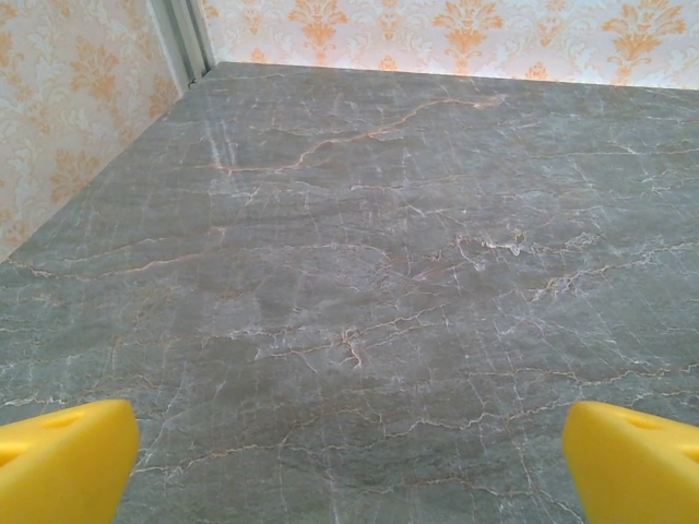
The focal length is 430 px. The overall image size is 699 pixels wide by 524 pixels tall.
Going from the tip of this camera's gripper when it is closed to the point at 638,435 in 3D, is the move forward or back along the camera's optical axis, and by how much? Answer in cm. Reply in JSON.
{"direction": "back", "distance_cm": 2.0}

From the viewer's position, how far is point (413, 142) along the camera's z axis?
0.322 m

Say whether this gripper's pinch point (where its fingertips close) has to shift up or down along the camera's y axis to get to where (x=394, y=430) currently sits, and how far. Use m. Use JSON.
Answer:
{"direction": "down", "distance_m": 0.035}

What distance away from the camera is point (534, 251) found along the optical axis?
23.9 centimetres

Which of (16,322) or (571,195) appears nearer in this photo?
(16,322)

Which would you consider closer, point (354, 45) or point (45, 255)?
point (45, 255)

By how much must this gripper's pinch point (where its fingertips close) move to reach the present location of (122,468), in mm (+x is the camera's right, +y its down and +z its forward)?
(-48, 9, -4)

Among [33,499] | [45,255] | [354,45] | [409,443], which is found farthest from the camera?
[354,45]

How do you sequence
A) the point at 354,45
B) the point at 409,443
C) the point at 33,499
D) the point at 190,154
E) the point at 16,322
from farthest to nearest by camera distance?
the point at 354,45, the point at 190,154, the point at 16,322, the point at 409,443, the point at 33,499

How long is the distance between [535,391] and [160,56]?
0.464 meters

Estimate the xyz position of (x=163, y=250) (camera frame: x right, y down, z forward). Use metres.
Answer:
(-0.109, -0.008, 0.259)

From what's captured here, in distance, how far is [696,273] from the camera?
22.1 cm

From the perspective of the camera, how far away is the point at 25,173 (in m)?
0.325

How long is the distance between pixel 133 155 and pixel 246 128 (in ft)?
0.296

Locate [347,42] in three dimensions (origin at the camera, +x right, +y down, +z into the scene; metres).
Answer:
(0.004, -0.221, 0.427)

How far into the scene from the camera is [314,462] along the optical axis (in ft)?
0.559

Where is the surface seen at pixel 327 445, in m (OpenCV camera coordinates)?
(-0.007, 0.075, 0.174)

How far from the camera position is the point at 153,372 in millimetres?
202

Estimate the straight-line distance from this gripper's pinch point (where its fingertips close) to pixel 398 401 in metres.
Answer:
0.098

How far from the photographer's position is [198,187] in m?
0.301

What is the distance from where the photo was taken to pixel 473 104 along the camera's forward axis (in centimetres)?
35.5

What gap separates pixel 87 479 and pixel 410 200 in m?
0.232

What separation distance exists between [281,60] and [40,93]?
0.228 metres

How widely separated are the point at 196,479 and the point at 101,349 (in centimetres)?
8.8

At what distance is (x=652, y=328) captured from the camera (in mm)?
201

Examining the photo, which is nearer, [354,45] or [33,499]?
[33,499]

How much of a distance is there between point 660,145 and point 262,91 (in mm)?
323
